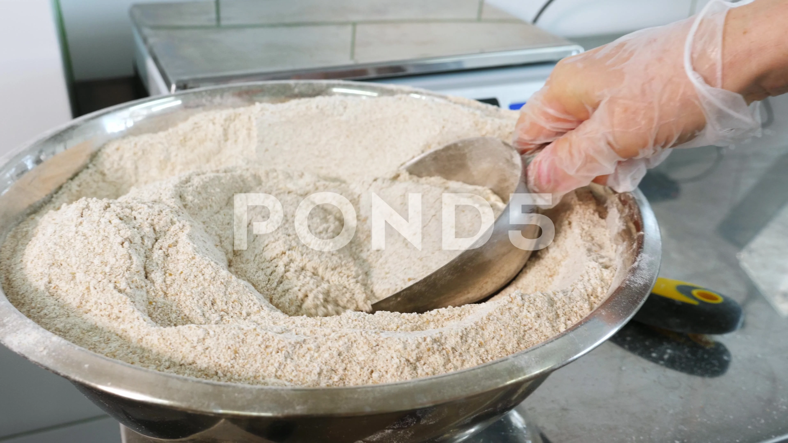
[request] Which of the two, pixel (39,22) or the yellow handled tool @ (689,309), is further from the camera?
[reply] pixel (39,22)
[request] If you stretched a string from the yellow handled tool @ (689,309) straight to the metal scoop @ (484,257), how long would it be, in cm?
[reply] 19
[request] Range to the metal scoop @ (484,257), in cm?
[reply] 48
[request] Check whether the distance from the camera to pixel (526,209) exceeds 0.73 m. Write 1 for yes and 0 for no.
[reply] 0
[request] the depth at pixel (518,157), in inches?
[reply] 21
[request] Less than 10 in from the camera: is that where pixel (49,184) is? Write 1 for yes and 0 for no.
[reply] 0
